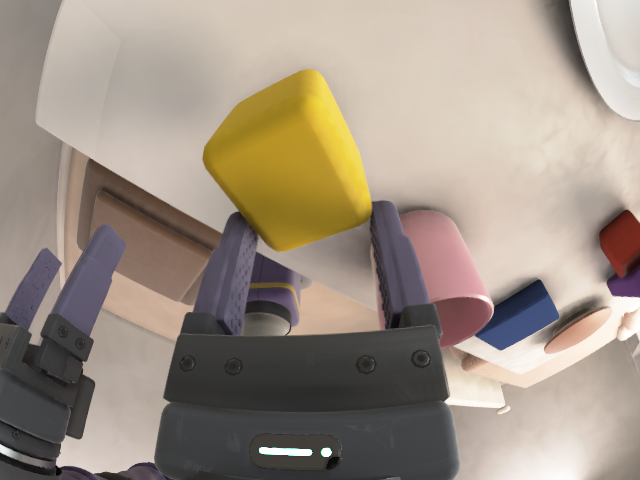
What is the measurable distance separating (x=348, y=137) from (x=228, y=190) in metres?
0.056

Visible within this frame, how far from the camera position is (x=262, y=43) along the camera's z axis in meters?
0.147

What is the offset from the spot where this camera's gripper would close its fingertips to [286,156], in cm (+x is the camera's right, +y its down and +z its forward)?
(-0.7, -1.9, -3.5)

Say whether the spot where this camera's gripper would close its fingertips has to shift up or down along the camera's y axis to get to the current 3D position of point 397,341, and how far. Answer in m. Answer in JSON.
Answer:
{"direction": "down", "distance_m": 0.033}

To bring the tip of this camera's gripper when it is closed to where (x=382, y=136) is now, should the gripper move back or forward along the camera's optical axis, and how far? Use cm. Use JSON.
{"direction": "forward", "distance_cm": 6.3}

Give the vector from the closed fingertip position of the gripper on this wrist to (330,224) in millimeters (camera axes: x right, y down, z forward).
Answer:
(8, 3, -15)

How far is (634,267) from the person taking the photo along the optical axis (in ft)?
0.709

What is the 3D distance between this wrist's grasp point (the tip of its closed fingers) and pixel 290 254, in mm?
150

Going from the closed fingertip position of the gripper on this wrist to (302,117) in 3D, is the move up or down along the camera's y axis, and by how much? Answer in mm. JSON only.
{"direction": "up", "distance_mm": 29}

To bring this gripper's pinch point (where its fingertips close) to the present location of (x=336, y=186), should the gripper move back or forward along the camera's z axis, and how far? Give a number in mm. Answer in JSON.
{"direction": "back", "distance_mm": 27}

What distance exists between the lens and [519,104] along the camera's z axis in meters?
0.166

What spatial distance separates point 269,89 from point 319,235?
6.8 cm

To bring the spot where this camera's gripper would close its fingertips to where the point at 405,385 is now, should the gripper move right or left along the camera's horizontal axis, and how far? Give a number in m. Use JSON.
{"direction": "right", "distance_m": 0.023}

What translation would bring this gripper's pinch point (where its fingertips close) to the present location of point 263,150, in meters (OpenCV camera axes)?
(-0.015, -0.021, -0.037)

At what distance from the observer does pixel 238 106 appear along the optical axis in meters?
0.121

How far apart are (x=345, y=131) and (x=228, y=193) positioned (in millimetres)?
55

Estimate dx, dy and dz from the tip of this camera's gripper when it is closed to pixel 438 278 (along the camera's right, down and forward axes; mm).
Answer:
(82, 34, 52)

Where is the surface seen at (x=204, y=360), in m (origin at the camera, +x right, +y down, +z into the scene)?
(-0.029, 0.030, 0.066)

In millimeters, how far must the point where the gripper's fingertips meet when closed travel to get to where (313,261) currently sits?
156

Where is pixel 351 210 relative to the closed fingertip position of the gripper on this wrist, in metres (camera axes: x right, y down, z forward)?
(0.016, -0.002, -0.019)
